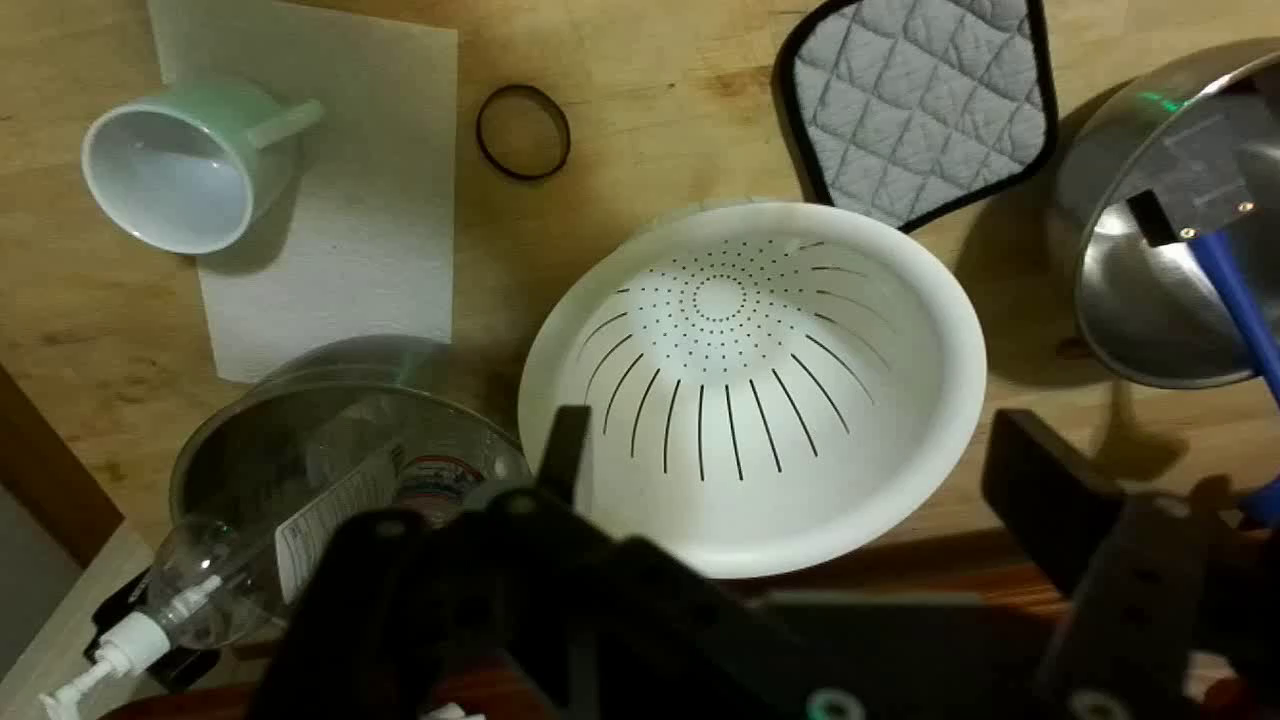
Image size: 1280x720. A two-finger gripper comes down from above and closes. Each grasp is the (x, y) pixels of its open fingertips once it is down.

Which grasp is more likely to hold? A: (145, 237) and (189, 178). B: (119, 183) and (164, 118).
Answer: A

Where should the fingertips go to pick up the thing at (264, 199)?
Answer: [[128, 93], [255, 230]]

